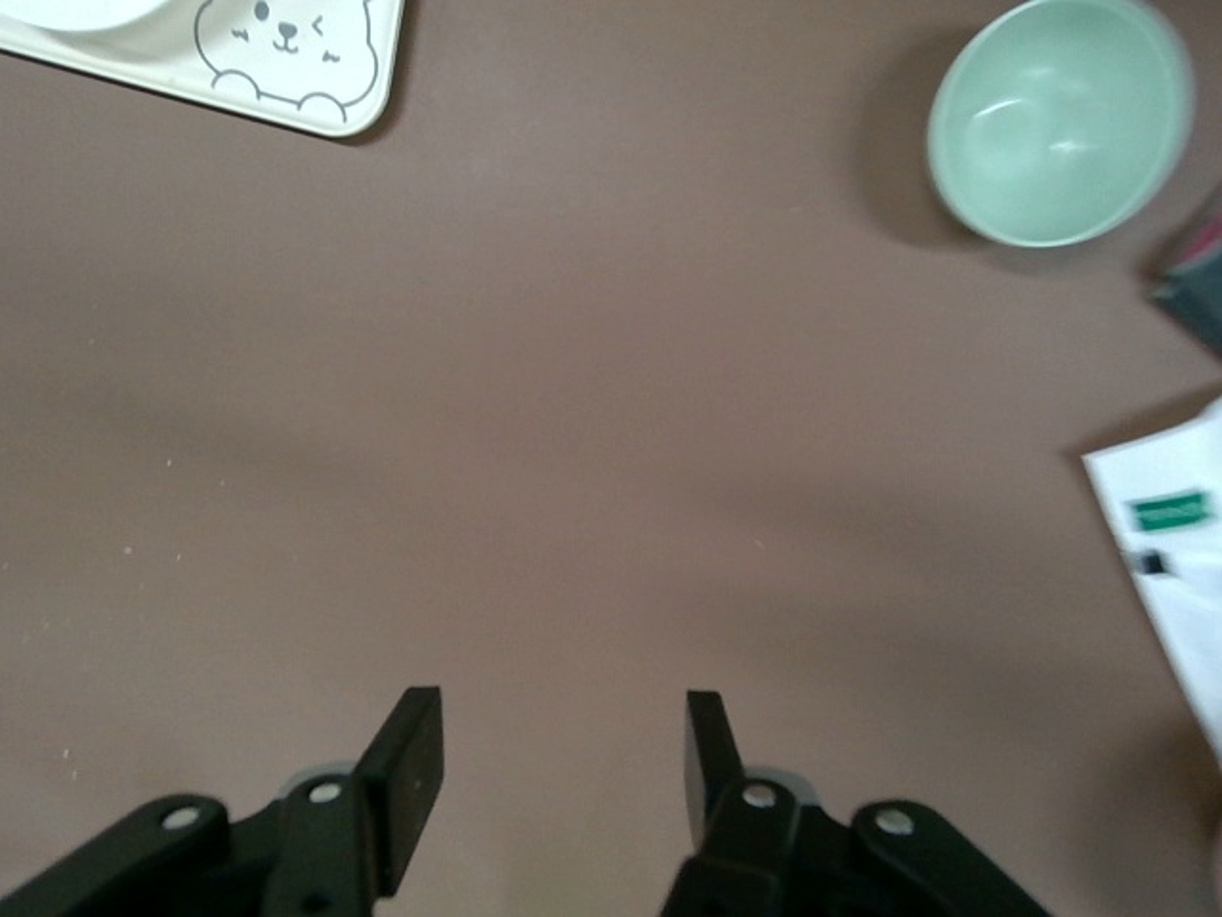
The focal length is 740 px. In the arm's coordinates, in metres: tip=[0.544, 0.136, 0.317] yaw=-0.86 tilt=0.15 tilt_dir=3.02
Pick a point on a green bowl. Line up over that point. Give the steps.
Green bowl: at (1062, 109)
Going straight down, the gripper lands at: (649, 444)
Error right in the image ≈ 0.232 m
Error up in the image ≈ 0.193 m
Image right, in the arm's axes = (cos(yaw), sin(yaw)) = (cos(-0.86), sin(-0.86)) = (0.652, -0.758)
Image up, in the arm's axes = (-sin(yaw), cos(yaw)) = (0.758, 0.652)
Move = error right × image right + error up × image up = 0.232 × (0.652, -0.758) + 0.193 × (0.758, 0.652) = (0.298, -0.050) m
New position = tip + move = (0.544, 0.136) + (0.298, -0.050) = (0.842, 0.086) m
Distance to move = √(0.298² + (-0.050)²) = 0.302 m
Lined up already (within 0.02 m)? 0.302 ≥ 0.02, so no
